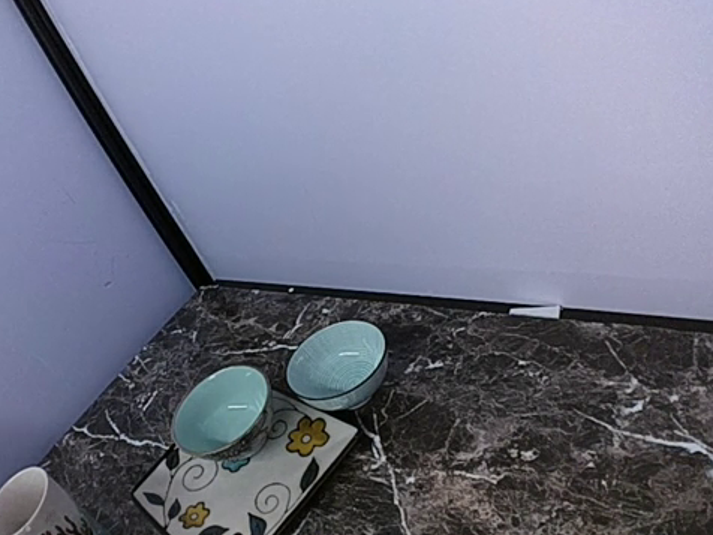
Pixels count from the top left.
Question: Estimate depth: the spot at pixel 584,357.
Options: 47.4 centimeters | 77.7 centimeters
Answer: 47.4 centimeters

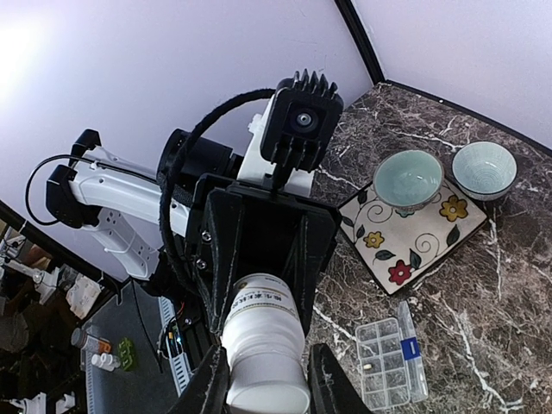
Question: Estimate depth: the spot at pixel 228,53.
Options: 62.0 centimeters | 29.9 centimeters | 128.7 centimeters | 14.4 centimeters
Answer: 62.0 centimeters

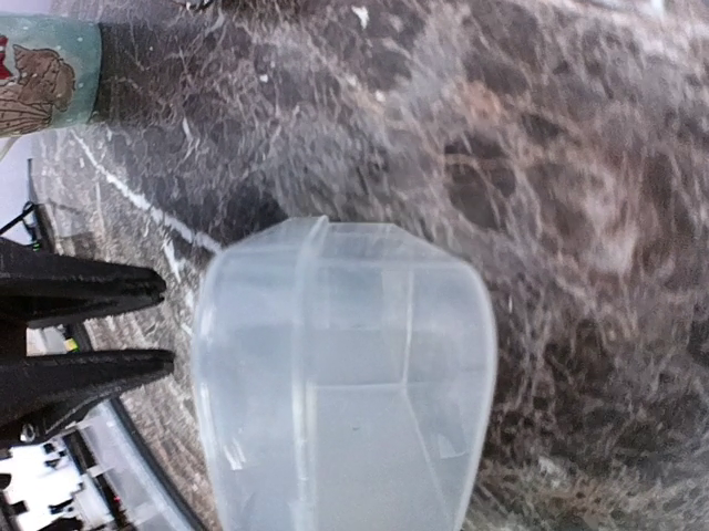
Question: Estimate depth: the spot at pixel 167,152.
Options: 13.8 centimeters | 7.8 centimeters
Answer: 13.8 centimeters

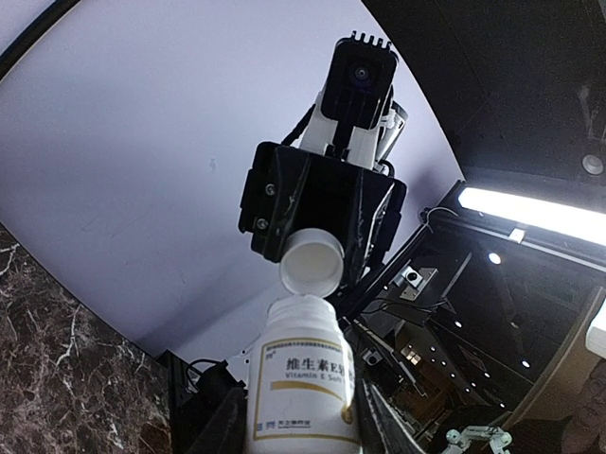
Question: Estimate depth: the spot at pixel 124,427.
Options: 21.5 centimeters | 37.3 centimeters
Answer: 37.3 centimeters

